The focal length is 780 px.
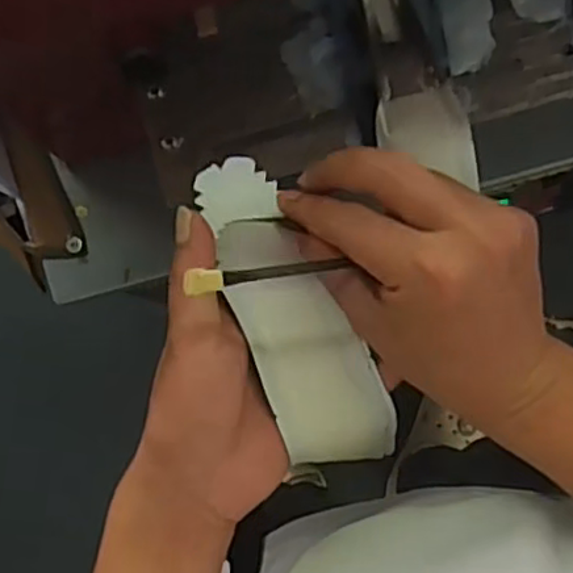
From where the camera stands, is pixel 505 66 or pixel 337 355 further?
pixel 505 66

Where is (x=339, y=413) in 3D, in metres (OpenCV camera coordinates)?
(0.026, 0.062, 0.382)

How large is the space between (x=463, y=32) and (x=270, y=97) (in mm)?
116

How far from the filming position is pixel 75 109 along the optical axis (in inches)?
22.52

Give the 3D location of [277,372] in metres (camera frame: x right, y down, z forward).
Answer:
(-0.004, 0.041, 0.370)

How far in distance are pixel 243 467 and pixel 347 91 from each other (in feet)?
0.750

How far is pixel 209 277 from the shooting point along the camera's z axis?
30.2cm

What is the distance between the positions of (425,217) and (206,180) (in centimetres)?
11.0

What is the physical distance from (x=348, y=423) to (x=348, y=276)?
3.30 inches

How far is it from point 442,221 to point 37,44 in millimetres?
362

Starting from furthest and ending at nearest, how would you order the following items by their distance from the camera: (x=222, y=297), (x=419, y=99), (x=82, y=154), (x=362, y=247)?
(x=82, y=154) > (x=419, y=99) > (x=222, y=297) > (x=362, y=247)

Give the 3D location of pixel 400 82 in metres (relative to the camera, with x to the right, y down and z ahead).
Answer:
(0.064, -0.114, 0.454)

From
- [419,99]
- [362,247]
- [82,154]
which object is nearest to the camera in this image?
[362,247]

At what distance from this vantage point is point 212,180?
369 millimetres

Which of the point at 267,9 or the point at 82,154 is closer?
the point at 267,9

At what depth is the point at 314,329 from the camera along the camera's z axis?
37.1 cm

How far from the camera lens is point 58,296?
1.934 feet

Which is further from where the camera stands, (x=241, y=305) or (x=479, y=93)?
(x=479, y=93)

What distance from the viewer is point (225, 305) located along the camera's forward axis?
1.162 ft

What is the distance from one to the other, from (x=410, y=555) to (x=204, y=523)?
3.75 inches

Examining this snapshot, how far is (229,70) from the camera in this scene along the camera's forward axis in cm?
46.7

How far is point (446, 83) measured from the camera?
0.455 meters

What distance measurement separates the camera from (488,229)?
0.307 meters
